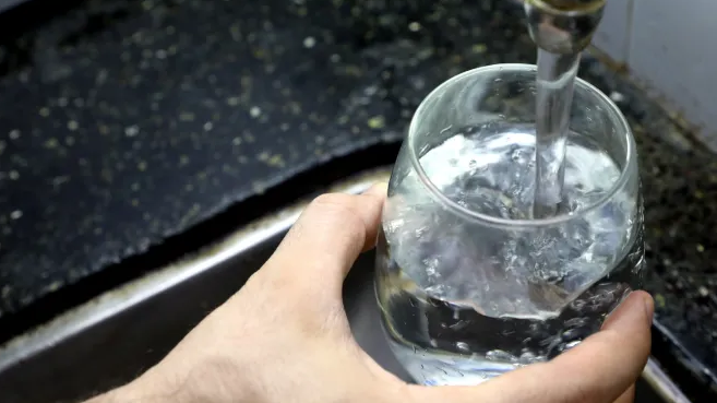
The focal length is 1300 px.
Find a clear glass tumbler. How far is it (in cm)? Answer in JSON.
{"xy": [491, 237], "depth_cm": 38.9}
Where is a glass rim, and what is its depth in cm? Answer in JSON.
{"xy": [510, 221], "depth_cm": 37.6}
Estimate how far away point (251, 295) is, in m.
0.425
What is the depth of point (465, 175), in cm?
43.9
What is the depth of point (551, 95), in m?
0.376
